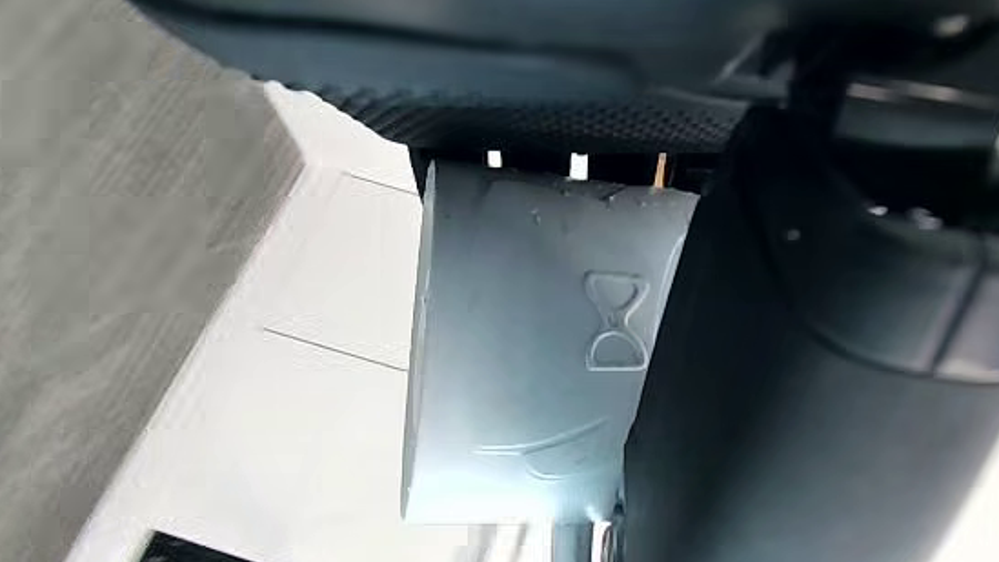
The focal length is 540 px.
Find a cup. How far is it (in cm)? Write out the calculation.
Position in the image: (517, 357)
Opposite edges: (521, 518), (563, 179)
Span in the image = √((563 - 521)² + (518 - 179)²) = 342 px
True span ≈ 5.8 cm
Depth = focal length · true span / span in the image = 540 · 5.8 / 342 = 9.2 cm
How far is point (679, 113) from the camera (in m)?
0.063
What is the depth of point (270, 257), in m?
1.195
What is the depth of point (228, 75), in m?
1.016
